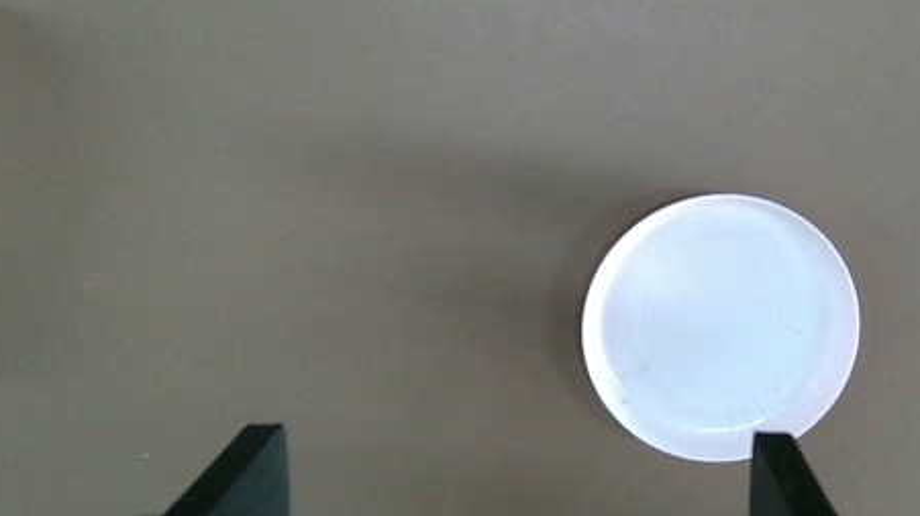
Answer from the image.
In this image, is the plate at pixel column 721, row 313 less than 50 centimetres from the tips of the fingers? Yep
